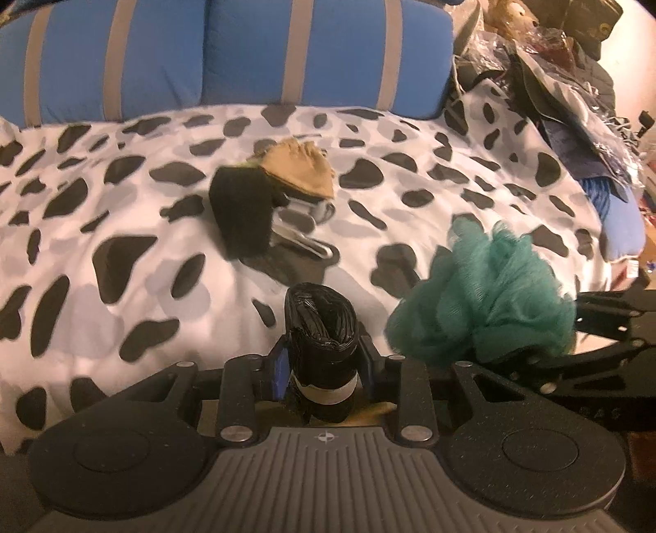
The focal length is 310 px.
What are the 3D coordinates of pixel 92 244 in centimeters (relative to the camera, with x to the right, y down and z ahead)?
(-26.0, -3.3, 26.8)

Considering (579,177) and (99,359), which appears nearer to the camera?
(99,359)

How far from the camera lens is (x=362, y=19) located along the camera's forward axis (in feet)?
1.611

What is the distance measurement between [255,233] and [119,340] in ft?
0.566

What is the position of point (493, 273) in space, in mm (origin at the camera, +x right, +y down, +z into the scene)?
(92, 0, 148)

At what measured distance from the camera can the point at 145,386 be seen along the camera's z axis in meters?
0.075

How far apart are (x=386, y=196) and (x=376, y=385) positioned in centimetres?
37.1

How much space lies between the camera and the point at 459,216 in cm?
41.4

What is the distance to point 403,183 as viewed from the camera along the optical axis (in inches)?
17.77

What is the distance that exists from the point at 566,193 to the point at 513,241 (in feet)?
1.709

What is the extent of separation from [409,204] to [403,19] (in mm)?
498

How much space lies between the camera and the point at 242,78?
0.526m

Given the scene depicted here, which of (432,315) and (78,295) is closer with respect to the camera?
(432,315)

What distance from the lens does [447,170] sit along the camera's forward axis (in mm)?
511

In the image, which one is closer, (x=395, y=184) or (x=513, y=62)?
(x=395, y=184)

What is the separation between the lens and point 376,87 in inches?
23.61

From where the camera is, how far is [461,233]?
0.568 feet

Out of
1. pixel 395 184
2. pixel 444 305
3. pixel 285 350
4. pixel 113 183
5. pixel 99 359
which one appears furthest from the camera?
pixel 395 184

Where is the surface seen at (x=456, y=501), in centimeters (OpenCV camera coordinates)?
(2.4, 4.1, 3.9)

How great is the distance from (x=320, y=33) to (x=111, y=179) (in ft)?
1.631

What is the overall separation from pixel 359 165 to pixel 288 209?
18.7cm

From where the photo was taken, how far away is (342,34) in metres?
0.504

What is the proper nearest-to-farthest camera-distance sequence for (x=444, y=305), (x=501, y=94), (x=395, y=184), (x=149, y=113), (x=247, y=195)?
(x=444, y=305)
(x=247, y=195)
(x=395, y=184)
(x=149, y=113)
(x=501, y=94)
